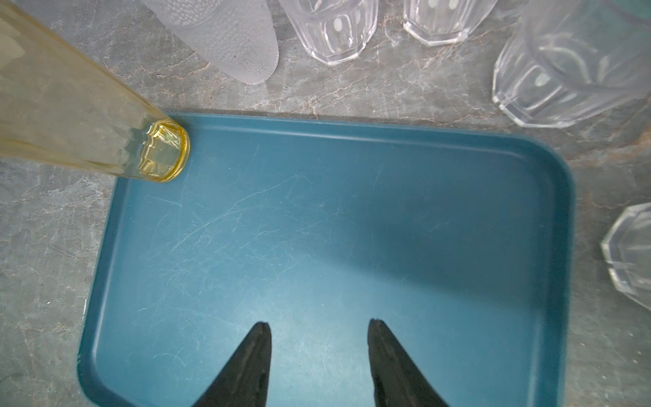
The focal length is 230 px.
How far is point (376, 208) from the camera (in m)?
0.175
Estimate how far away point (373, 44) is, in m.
0.197
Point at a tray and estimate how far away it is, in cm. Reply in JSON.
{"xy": [315, 226], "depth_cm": 18.5}
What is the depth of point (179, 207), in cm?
22.3
